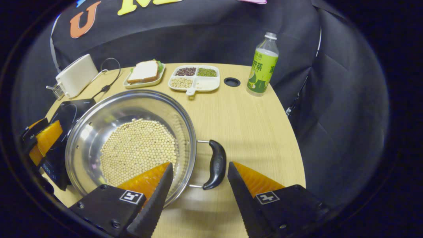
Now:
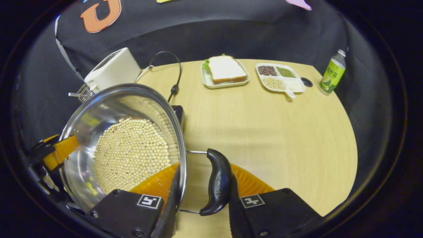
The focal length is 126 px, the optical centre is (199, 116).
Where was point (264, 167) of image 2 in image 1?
[127, 156]
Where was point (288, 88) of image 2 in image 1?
[196, 86]
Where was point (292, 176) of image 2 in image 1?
hidden
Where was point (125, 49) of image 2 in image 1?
[87, 55]
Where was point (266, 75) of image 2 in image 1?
[180, 76]
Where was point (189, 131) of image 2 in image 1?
hidden
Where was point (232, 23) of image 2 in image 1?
[172, 30]
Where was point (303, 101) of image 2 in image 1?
[211, 99]
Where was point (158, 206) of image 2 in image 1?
on the gripper
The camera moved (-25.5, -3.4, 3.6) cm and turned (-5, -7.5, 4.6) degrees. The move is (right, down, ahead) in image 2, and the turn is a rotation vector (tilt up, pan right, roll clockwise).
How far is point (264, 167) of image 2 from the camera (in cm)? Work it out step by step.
Same point in image 1: (127, 156)
Lens distortion: too large to triangulate
Depth ≈ 22.2 cm
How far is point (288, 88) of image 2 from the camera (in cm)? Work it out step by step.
Same point in image 1: (196, 86)
Lens distortion: too large to triangulate
Depth ≈ 32.3 cm
